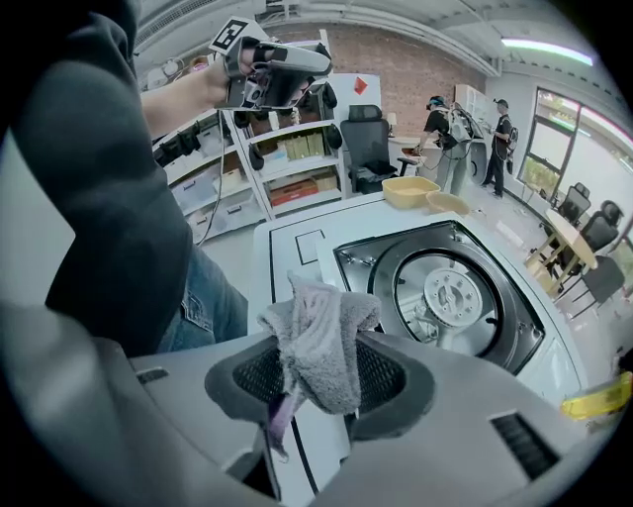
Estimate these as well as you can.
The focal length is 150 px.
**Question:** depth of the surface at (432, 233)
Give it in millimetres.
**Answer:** Around 193 millimetres.

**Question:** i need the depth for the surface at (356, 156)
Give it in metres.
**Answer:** 1.379 metres.

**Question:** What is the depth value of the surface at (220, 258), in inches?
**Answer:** It's roughly 65.1 inches from the lens.

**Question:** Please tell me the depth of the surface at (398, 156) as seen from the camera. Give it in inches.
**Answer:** Depth: 70.9 inches.

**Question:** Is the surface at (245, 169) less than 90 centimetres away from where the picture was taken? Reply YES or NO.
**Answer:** NO

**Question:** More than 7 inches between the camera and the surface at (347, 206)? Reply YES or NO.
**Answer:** YES

